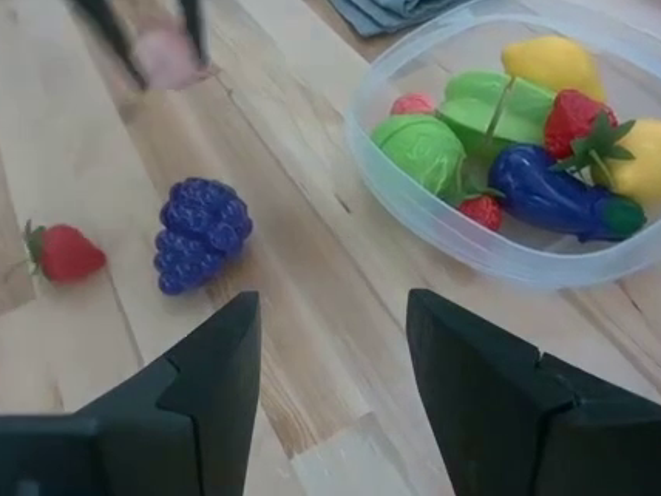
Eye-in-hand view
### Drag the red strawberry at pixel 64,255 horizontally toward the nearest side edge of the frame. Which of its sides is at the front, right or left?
left

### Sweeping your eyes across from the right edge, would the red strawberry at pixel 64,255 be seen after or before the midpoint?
after

